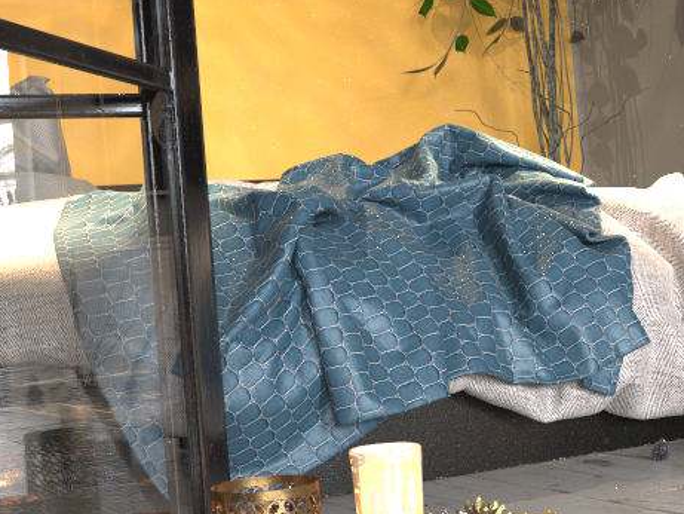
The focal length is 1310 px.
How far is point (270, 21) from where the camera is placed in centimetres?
474

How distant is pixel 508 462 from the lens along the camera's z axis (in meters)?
2.53

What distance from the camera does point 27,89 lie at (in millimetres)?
1355

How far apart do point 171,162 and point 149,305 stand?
0.20 m

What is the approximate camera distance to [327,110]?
482 cm

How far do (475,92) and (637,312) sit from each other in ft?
8.87

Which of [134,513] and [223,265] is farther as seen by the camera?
[223,265]

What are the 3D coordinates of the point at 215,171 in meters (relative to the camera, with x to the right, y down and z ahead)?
(-0.44, -0.30, 4.61)

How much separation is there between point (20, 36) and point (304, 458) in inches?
44.0

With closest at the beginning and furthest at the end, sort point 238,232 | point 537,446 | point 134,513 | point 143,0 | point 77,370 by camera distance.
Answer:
point 77,370, point 134,513, point 143,0, point 238,232, point 537,446

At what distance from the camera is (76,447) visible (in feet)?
4.57

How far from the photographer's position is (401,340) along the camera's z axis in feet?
7.55

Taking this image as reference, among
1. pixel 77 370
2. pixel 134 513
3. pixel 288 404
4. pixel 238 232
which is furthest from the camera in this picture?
pixel 238 232

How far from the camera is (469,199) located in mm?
2637

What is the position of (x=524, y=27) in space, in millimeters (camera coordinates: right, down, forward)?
(666, -836, 4769)

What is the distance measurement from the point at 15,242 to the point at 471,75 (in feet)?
12.9

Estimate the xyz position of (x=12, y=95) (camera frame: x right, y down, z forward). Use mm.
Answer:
(-333, -163, 1328)

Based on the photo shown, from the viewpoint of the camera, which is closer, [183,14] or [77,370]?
[77,370]

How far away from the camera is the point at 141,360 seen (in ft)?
5.09

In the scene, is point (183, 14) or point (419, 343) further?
point (419, 343)

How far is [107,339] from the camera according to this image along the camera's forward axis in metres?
1.48

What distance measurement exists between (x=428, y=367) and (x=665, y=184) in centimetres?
89

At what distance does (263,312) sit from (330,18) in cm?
281
